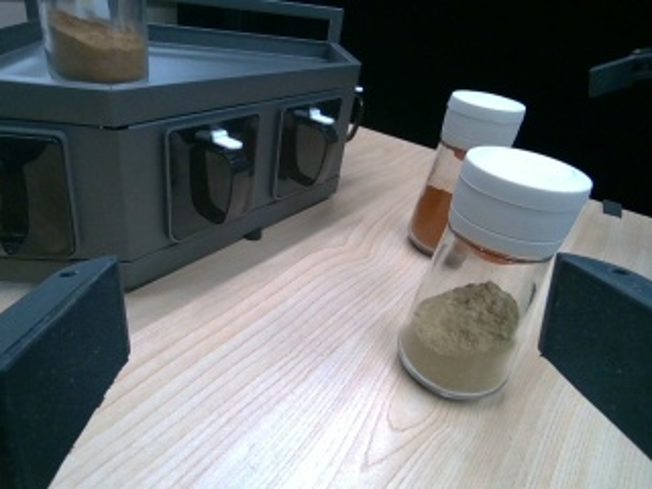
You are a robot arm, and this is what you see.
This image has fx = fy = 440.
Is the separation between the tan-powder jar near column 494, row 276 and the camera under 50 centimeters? Yes
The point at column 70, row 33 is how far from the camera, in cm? 24.7 centimeters
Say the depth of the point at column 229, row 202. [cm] 32.9 centimeters
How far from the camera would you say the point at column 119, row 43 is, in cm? 26.0 centimeters
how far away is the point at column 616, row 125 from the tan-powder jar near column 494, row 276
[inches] 33.4 inches
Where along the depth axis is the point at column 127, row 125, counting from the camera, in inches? 10.3 inches
